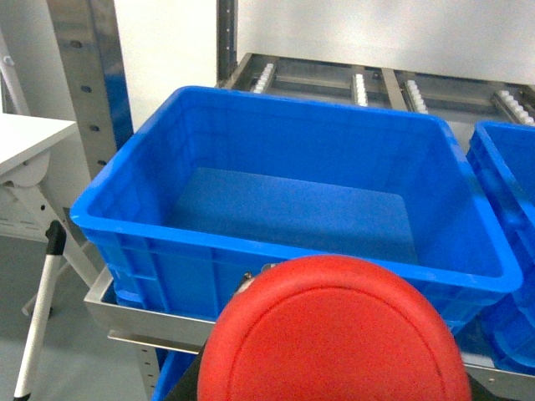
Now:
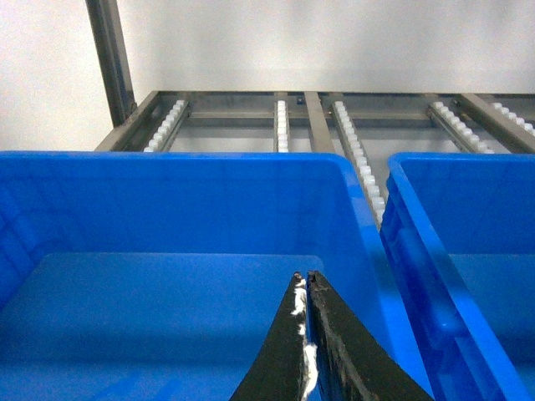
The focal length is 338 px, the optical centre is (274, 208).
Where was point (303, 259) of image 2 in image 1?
[388, 196]
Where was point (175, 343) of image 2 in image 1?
[300, 235]
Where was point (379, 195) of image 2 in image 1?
hidden
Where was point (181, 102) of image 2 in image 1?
[271, 65]
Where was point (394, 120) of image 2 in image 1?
[458, 104]
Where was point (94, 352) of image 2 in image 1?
[245, 232]
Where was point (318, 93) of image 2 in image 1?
[393, 71]
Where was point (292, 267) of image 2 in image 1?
[381, 200]
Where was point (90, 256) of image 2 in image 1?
[229, 173]
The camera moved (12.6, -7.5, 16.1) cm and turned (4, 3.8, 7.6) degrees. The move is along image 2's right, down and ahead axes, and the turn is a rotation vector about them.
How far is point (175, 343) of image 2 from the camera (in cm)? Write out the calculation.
Match in image 1: (300, 235)
Lens distortion: small
Without the rotation = (300, 235) rotated by (-4, -3.8, -7.6) degrees = (283, 257)
Parallax in x = 283 - 175 = 108 px
Pixels from centre = 283 - 274 = 9 px
Depth = (focal length × move right - pixels from centre × move ahead) / parallax = (338 × 12.6 - 9 × 16.1) / 108 = (4258.8 - 144.9) / 108 = 4113.9 / 108 = 38.1 cm
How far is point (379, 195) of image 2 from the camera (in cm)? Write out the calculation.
Match in image 1: hidden, so can't triangulate
Depth by eye ≈ 62.9 cm
